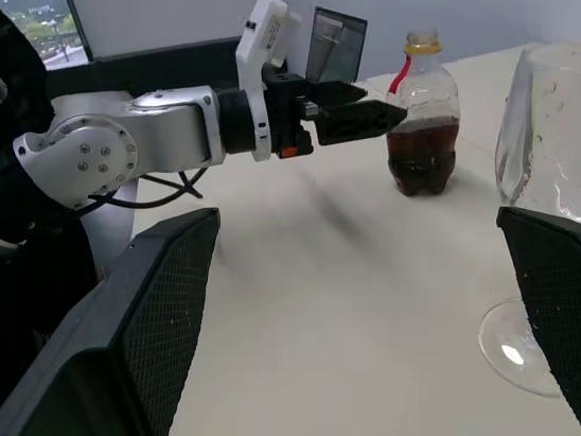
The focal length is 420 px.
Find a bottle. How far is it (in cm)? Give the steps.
Location: (422, 157)
Edge pixels: (423, 32), (423, 190)
Span in the image = 190 - 32 = 158 px
Real span ≈ 13.9 cm
Depth = focal length · real span / span in the image = 420 · 13.9 / 158 = 36.9 cm
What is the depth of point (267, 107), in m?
0.301
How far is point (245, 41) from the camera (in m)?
0.294
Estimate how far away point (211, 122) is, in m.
0.289
